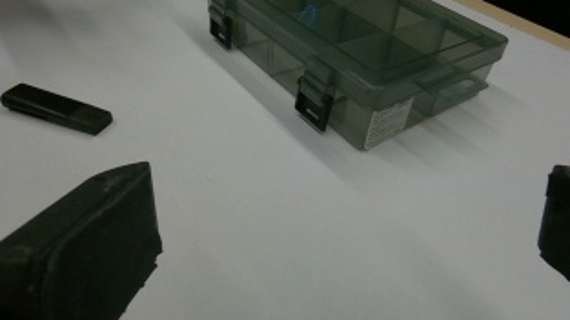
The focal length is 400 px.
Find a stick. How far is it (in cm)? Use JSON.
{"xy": [57, 111], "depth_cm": 22.2}
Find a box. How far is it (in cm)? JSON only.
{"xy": [357, 28], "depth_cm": 28.5}
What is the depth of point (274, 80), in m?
0.283
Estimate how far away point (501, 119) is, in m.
0.278
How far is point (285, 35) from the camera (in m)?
0.247
